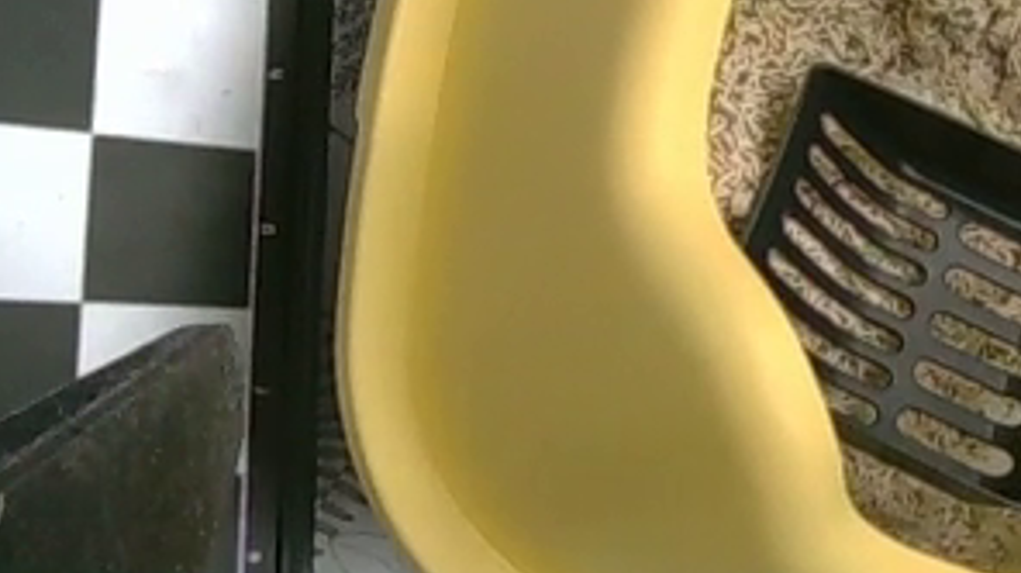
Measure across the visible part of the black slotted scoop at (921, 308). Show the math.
Real size ≈ 9.7 cm
Opposite edges: (859, 446), (995, 144)
Size in the image = √((995 - 859)² + (446 - 144)²) = 331 px
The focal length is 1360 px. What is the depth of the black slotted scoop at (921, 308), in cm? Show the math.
Depth = focal length × real size / size in the image = 1360 × 9.7 / 331 = 39.9 cm
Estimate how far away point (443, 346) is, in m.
0.246
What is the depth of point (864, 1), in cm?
42.2
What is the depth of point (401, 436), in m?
0.246
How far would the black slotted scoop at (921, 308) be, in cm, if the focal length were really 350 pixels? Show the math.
Depth = focal length × real size / size in the image = 350 × 9.7 / 331 = 10.3 cm
